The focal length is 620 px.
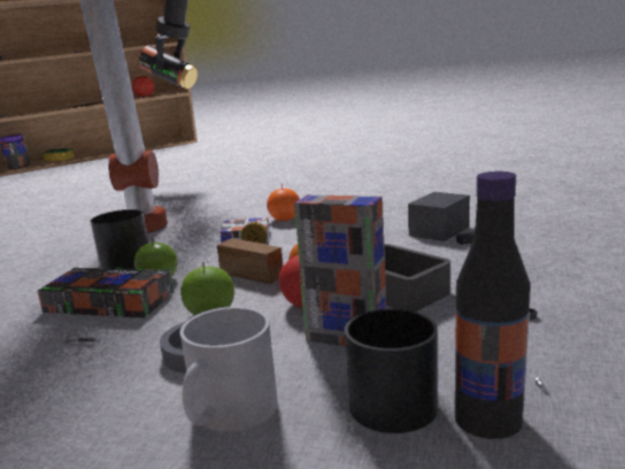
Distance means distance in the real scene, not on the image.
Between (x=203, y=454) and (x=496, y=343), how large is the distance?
0.28 meters

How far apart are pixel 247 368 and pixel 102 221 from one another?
1.891 ft

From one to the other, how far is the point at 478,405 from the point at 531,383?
4.55 inches

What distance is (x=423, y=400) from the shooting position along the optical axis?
563 millimetres

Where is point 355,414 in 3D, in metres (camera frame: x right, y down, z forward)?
(0.041, 0.172, 0.585)

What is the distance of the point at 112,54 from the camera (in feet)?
3.69

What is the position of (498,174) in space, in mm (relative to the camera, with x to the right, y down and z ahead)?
(148, -48, 511)

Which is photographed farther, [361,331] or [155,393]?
[155,393]

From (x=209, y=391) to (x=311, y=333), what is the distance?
0.20m

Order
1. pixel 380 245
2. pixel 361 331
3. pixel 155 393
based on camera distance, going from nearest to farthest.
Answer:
pixel 361 331 → pixel 155 393 → pixel 380 245

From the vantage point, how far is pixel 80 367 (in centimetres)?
72.3

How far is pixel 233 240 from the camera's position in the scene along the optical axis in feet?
3.24

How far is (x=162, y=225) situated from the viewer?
1259mm

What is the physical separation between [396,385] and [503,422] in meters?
0.10

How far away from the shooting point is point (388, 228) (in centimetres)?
114.9

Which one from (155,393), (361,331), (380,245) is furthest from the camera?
(380,245)

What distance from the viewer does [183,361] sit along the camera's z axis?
68.9 cm

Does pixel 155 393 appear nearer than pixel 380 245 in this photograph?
Yes

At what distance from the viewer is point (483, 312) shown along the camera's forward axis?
0.52 m

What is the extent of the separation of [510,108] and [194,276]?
75.36 inches

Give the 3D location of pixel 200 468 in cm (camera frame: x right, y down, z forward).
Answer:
(-10.0, 20.9, 53.3)

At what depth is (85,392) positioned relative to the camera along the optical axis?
2.188ft
